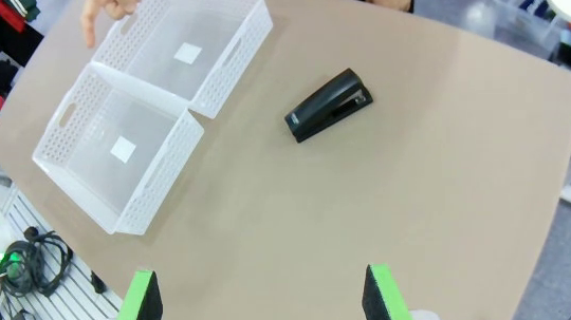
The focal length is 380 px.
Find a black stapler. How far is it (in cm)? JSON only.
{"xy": [344, 96], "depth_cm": 47.4}
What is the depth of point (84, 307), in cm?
74.6
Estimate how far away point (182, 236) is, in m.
0.55
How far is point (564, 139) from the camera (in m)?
0.38
